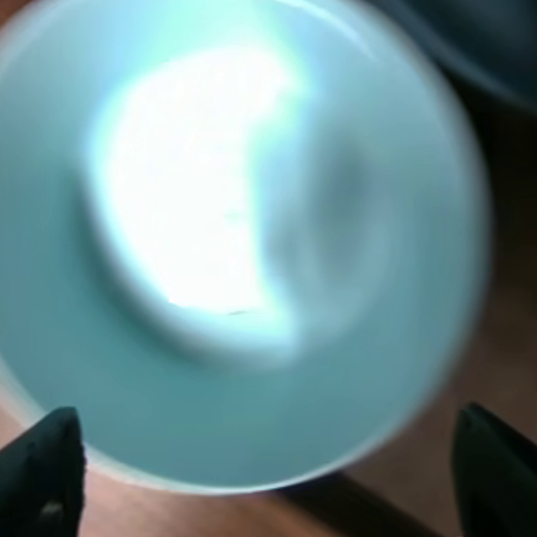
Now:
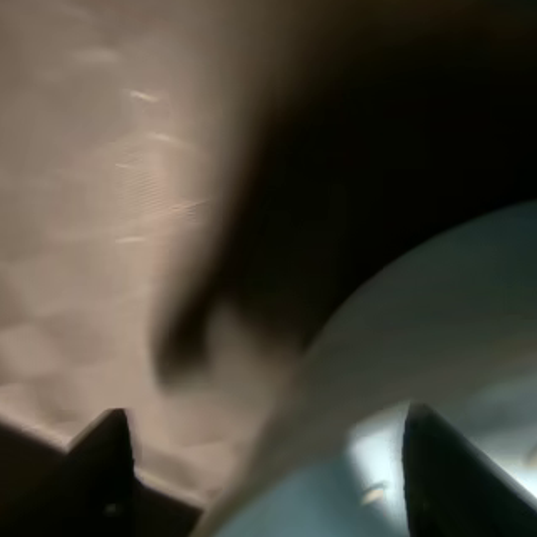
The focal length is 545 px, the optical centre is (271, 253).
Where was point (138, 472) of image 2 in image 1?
on the gripper
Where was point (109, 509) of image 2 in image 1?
on the gripper
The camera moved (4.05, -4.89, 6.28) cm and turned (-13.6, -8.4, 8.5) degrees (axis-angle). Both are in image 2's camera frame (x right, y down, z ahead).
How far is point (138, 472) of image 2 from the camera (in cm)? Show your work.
In image 1: it moves with the camera, so can't triangulate
Depth ~ 9.0 cm
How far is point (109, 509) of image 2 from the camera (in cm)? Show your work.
In image 1: it moves with the camera, so can't triangulate
Depth ~ 7.8 cm
